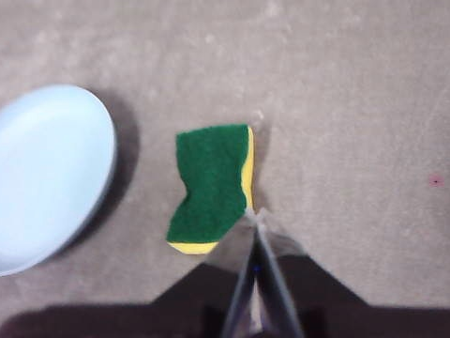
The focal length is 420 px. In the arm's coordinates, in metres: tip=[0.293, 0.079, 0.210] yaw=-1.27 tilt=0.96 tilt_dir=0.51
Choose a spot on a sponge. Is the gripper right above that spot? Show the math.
Sponge: at (215, 156)
Going straight down, the gripper lands at: (335, 324)
Gap right in the picture ~ -0.082 m
Gap up in the picture ~ 0.124 m
Picture right, in the arm's axes = (cos(yaw), sin(yaw)) = (cos(-1.27), sin(-1.27)) = (0.296, -0.955)
Picture up, in the arm's axes = (-sin(yaw), cos(yaw)) = (0.955, 0.296)
Move = gap right * picture right + gap up * picture up = -0.082 * (0.296, -0.955) + 0.124 * (0.955, 0.296) = (0.094, 0.115) m
Goal = tip + move = (0.293, 0.079) + (0.094, 0.115) = (0.387, 0.194) m
Length of the move = sqrt(0.094**2 + 0.115**2) = 0.149 m
Lined up (within 0.02 m)? 0.149 >= 0.02, so no
